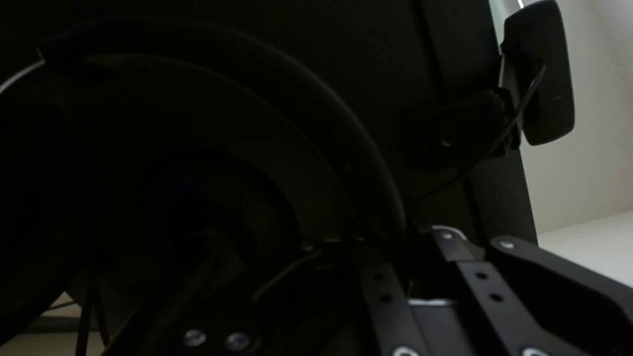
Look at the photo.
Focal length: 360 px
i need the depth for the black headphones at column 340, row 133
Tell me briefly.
Maybe 12.4 centimeters.
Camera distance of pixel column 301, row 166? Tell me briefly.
Approximately 22.3 centimeters.
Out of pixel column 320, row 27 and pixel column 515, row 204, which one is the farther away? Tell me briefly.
My answer is pixel column 515, row 204.
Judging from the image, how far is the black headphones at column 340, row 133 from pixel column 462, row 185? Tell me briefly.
Somewhere around 16.4 centimeters.
